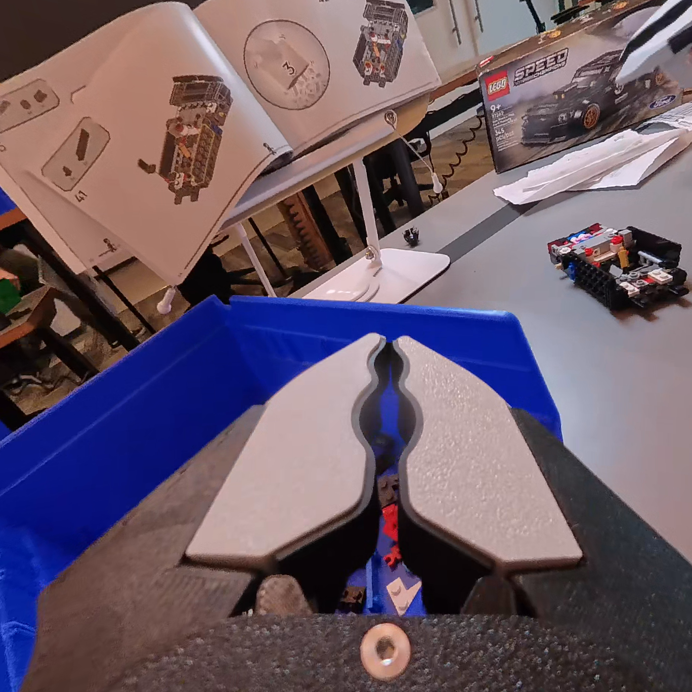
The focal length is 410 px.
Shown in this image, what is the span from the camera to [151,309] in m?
3.878

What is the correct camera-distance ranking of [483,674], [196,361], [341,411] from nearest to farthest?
[483,674] → [341,411] → [196,361]

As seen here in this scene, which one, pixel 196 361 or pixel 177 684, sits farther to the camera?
pixel 196 361

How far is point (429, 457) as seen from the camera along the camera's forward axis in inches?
3.09

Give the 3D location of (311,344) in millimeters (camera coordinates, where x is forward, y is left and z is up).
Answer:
(291, 22, -1)

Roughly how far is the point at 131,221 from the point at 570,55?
1.922 ft

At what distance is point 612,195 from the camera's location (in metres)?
0.431

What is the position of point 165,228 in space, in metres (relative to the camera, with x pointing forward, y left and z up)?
(0.333, 0.133, 0.086)

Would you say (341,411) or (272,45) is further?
(272,45)

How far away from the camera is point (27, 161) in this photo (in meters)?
0.329

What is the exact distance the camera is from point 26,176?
1.087ft

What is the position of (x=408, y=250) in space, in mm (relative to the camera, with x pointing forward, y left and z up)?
(556, -88, 127)

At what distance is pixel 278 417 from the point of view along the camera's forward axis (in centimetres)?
9.3

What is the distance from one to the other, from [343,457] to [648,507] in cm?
17.6

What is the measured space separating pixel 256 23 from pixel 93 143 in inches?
6.41

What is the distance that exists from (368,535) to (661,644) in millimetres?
46

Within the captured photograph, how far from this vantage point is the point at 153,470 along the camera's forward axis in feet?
1.122

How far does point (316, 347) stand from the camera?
0.288 metres

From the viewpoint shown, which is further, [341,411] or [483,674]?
[341,411]

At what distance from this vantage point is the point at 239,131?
0.326 metres

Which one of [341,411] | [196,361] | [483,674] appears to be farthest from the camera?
[196,361]

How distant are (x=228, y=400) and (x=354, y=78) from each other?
306 mm

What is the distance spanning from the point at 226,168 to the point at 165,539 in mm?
309
